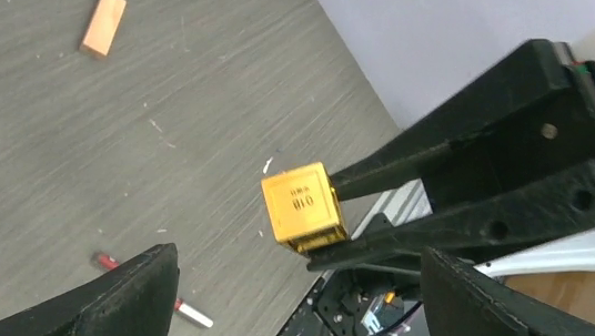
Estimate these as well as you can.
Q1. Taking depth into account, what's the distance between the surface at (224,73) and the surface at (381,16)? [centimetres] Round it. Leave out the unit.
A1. 30

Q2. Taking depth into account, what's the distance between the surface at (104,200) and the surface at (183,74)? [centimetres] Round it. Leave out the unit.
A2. 18

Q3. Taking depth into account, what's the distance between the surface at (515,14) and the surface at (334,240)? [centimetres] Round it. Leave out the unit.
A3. 60

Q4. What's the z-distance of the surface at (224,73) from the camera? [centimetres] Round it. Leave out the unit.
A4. 60

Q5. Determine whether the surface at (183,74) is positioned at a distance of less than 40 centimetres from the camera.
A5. No.

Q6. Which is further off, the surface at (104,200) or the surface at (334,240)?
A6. surface at (104,200)

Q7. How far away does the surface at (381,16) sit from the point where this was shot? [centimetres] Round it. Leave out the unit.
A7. 77

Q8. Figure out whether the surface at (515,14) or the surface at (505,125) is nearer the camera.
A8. surface at (505,125)

